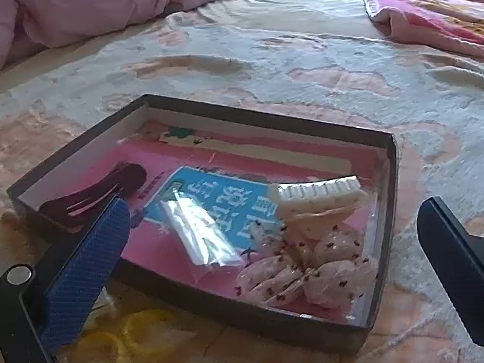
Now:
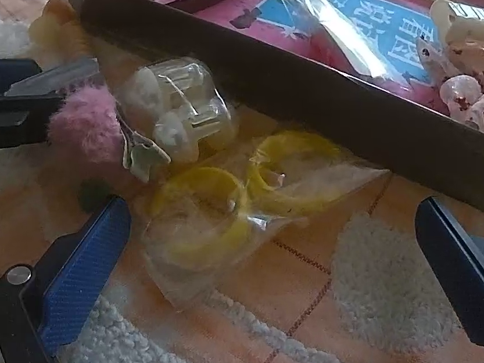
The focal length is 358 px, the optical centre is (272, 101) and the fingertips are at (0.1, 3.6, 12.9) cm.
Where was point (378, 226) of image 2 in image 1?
[207, 361]
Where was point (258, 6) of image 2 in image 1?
[146, 206]
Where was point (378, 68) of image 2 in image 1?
[219, 254]
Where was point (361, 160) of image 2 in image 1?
[203, 320]
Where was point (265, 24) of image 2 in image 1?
[149, 223]
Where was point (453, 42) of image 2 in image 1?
[283, 218]
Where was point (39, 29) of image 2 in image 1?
out of view
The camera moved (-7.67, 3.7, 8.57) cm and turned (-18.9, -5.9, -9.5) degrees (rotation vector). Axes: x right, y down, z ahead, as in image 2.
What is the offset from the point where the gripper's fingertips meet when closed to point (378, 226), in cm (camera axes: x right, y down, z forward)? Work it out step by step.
Match in image 1: (207, 361)
Lens distortion: too large to triangulate
Depth: about 12.2 cm
Right of the camera: about 3.9 cm
Down from the camera: about 4.6 cm
Offset = (right, down, depth) - fingertips = (3.9, 4.6, 12.2) - (0.1, 3.6, 12.9) = (3.8, 1.0, -0.7) cm
Between the fingers? maybe
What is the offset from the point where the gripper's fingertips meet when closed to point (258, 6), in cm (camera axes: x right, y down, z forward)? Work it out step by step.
Match in image 1: (146, 206)
Lens distortion: too large to triangulate
Depth: about 22.8 cm
Right of the camera = (x - centre x) * depth / focal length = (258 - 272) * 22.8 / 358 = -0.9 cm
Down from the camera = (y - centre y) * depth / focal length = (6 - 101) * 22.8 / 358 = -6.1 cm
Offset = (right, down, depth) - fingertips = (-0.9, -6.1, 22.8) - (0.1, 3.6, 12.9) = (-1.0, -9.7, 9.9) cm
Between the fingers? no
